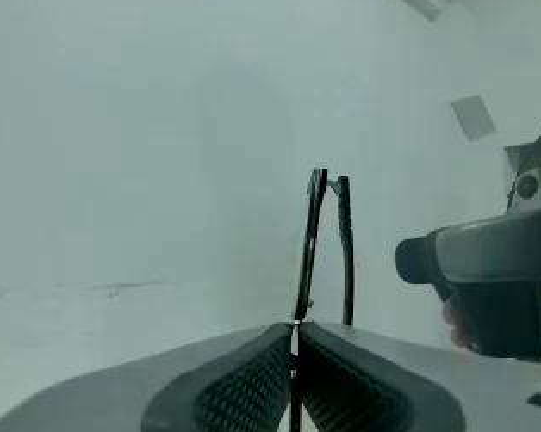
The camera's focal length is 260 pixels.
**What's the distance to the point at (312, 293) from the camera position? I need it in mm. Answer in a sentence.**
In camera coordinates, the point at (312, 293) has a depth of 641 millimetres.

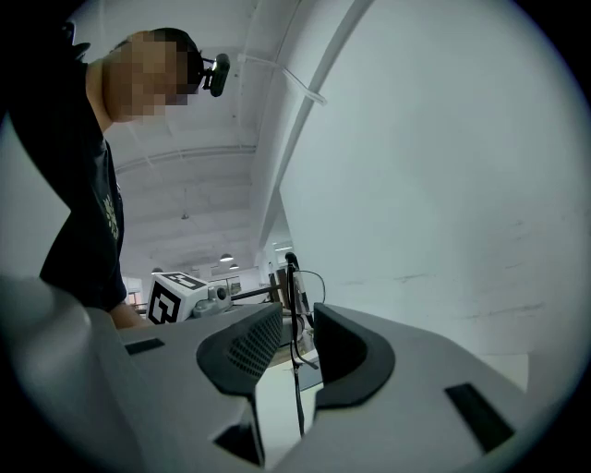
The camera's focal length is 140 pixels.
**What's the distance to the point at (241, 115) from the camera position? I need it in mm. Answer in a sentence.**
In camera coordinates, the point at (241, 115) has a depth of 1542 millimetres.

